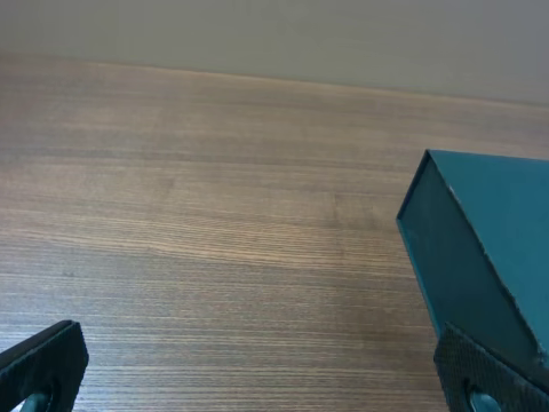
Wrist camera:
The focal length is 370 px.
- What's the distance to the spot at (264,22) from the camera position? Roughly is fine. Tell me briefly.
- The camera depth at the spot at (264,22) is 539 mm.
- What's the distance to the spot at (198,317) from the camera position? Roughly is fine. Tell me briefly.
- The camera depth at the spot at (198,317) is 258 mm.
- What's the distance to the spot at (241,250) from the camera position? Roughly is fine. Tell me briefly.
- The camera depth at the spot at (241,250) is 310 mm.
- What's the distance to the spot at (313,294) from the camera position? Roughly is fine. Tell me briefly.
- The camera depth at the spot at (313,294) is 285 mm.
- What's the distance to the spot at (46,188) from the camera position? Roughly is fine. Tell me briefly.
- The camera depth at the spot at (46,188) is 341 mm.
